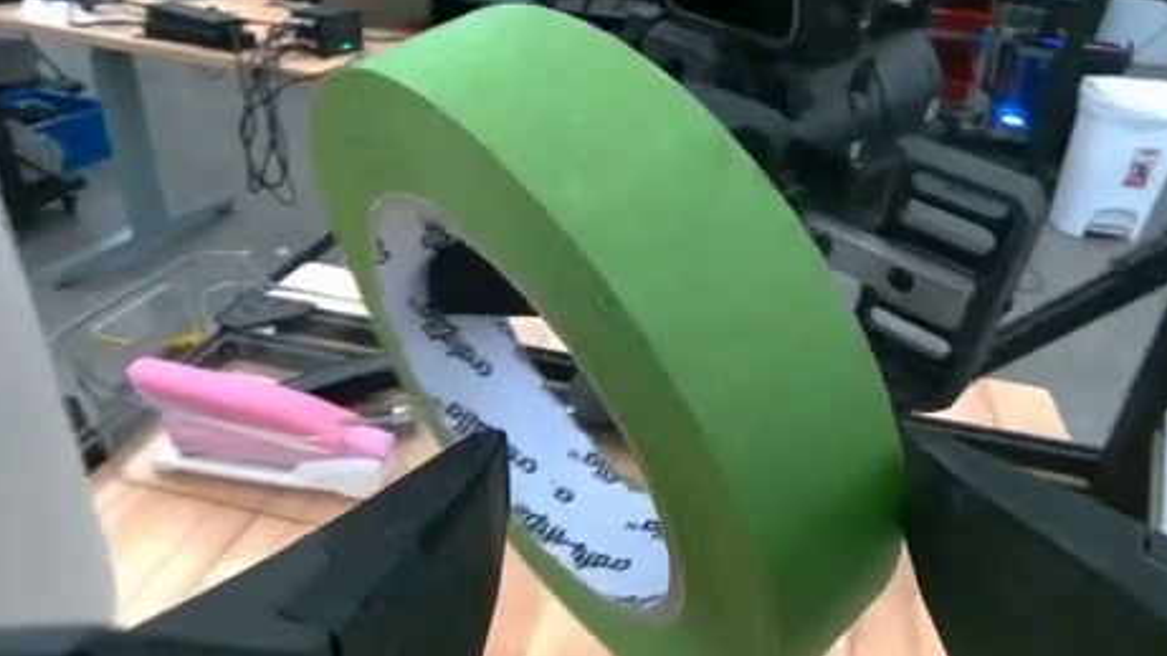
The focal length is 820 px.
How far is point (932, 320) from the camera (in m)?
0.182
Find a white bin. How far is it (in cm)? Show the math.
Pixel: (1137, 110)
Endpoints: (1112, 234), (1149, 78)
Apparent size = sqrt((1149 - 1112)^2 + (234 - 78)^2) = 160 px
Physical size: about 67.1 cm
Depth = focal length * physical size / apparent size = 820 * 67.1 / 160 = 343.9 cm
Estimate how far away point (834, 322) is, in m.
0.092
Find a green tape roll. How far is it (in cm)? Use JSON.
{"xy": [512, 140], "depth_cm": 9.1}
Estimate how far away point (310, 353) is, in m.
0.708
